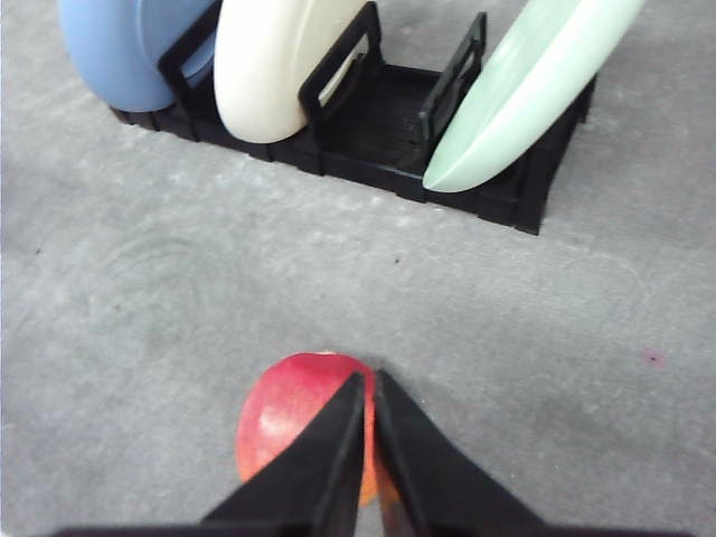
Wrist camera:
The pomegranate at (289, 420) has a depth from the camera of 8.5 inches.
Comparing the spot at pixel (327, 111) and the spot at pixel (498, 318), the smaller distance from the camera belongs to the spot at pixel (498, 318).
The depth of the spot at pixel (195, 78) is 17.3 inches.
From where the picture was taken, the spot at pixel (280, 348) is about 12.8 inches away.
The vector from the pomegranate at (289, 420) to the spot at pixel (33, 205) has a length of 14.5 inches.
